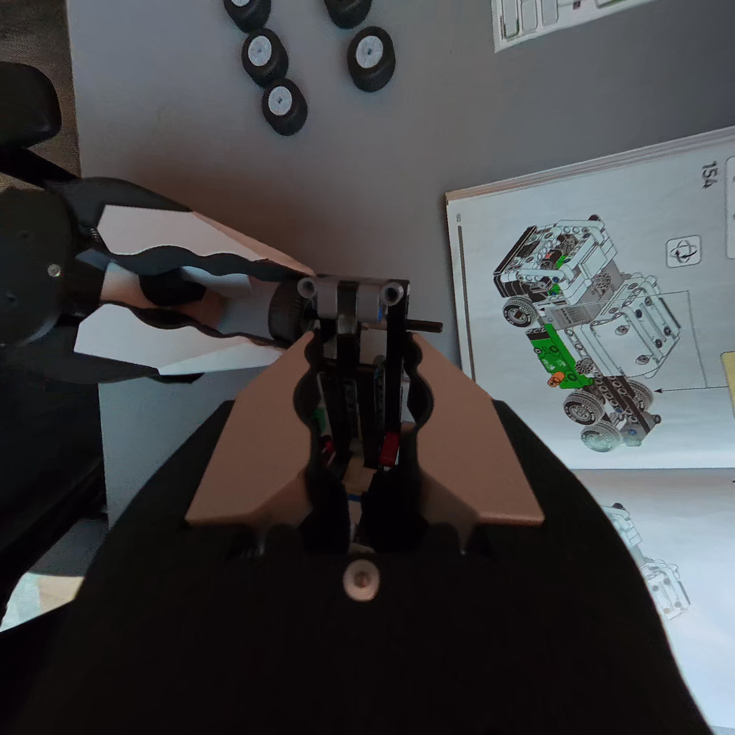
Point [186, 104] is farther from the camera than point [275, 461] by 17.0 cm.
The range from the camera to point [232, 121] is 23.8 cm.
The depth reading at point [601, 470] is 20.0 cm.
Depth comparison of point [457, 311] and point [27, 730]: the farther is point [457, 311].
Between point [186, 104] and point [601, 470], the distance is 40.6 cm.
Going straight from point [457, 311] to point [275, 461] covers 17.4 cm.
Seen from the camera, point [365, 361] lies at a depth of 22.6 cm.
